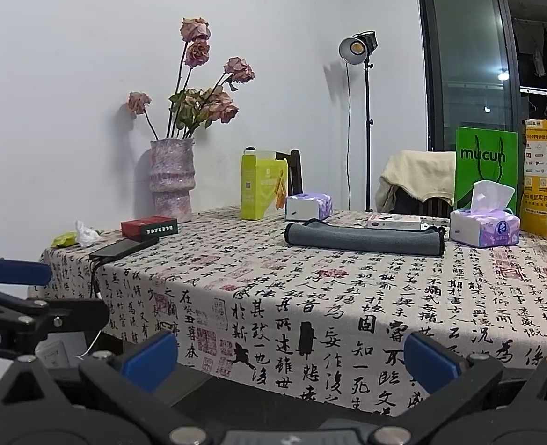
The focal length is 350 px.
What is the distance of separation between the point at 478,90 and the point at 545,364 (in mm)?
2570

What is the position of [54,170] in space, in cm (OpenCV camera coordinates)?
(-54.0, -13.9, 73.1)

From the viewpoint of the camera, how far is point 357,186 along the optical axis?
220.4cm

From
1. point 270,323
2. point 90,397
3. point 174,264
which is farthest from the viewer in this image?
point 174,264

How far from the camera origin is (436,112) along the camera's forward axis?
2.151 metres

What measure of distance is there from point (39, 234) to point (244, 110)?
95.5 centimetres

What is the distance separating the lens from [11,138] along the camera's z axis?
2.029 feet

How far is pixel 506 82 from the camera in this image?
1878mm

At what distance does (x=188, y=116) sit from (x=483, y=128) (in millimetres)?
2065

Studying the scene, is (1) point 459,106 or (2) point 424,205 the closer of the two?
(2) point 424,205

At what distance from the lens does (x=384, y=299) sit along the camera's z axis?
0.378m

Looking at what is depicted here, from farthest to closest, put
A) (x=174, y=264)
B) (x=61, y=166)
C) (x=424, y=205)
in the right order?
1. (x=424, y=205)
2. (x=61, y=166)
3. (x=174, y=264)

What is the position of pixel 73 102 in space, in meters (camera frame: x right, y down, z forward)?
(-0.517, -0.319, 0.756)

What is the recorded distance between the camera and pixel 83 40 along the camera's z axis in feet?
2.439

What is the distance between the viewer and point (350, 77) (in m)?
2.134

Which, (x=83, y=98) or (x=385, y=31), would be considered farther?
(x=385, y=31)

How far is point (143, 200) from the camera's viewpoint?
0.993 metres

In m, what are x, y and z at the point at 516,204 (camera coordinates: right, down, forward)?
(0.660, -0.063, 0.780)

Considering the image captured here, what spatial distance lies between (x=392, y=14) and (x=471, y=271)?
2333 mm

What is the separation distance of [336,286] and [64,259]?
56.3 cm

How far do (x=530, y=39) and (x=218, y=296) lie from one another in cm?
388.6

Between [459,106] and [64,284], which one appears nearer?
[64,284]

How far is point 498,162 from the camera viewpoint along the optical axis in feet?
2.487
